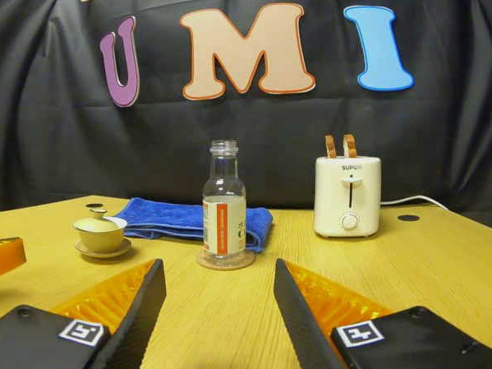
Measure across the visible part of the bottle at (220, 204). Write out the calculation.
Physical span ≈ 5.9 cm
Edges: (203, 204), (246, 204)
Apparent span = 246 - 203 = 43 px
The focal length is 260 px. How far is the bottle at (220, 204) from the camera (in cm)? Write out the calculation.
Distance from the camera = focal length * physical span / apparent span = 260 * 5.9 / 43 = 35.7 cm
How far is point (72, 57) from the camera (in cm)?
84.5
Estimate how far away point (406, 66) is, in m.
0.541
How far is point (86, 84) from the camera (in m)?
0.829
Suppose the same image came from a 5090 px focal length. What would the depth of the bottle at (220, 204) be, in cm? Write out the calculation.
Distance from the camera = focal length * physical span / apparent span = 5090 * 5.9 / 43 = 698.4 cm
